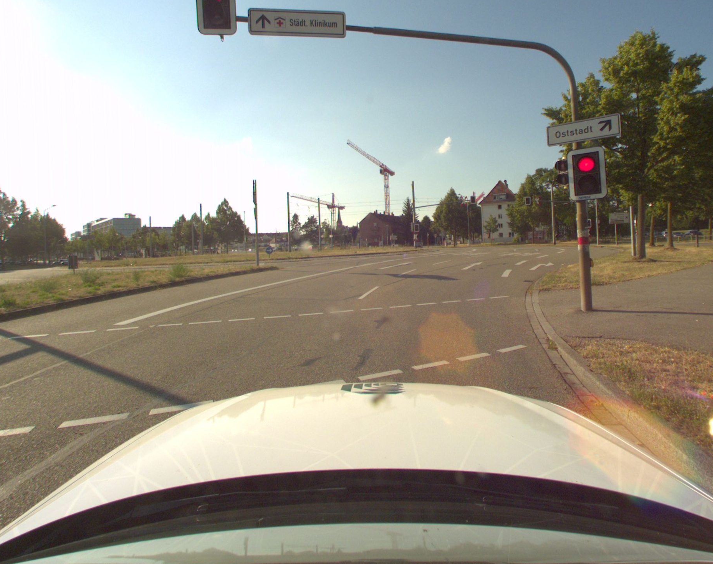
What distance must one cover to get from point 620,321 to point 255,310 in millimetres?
7230

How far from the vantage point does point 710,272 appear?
11609 mm

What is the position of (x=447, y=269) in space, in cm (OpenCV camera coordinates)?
(441, -62, 1825)

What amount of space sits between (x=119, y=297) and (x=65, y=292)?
1575mm

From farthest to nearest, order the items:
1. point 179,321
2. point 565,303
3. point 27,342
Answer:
point 565,303, point 179,321, point 27,342

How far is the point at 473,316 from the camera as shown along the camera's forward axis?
7.47 metres

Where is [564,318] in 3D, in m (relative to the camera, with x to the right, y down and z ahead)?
(3.87, 0.64, 7.03)

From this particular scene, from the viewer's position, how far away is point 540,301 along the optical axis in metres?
8.96

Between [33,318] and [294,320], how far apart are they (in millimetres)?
6115

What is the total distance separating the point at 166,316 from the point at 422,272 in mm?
11622

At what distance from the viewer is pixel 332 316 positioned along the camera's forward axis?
7695 mm

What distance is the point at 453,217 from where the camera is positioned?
245ft

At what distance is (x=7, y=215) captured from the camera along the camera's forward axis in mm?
57345

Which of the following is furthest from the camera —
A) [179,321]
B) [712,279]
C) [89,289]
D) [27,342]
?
[89,289]

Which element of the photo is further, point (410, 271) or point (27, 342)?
point (410, 271)

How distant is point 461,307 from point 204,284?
1056 cm

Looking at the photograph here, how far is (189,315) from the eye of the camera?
8.46m

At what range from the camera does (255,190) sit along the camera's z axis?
21776mm

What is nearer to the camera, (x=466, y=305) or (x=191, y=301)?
(x=466, y=305)

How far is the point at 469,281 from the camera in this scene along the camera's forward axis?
43.9 feet

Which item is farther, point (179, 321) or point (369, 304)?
point (369, 304)

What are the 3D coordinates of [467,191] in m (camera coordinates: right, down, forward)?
(13.92, -11.22, 46.11)

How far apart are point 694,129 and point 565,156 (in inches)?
172
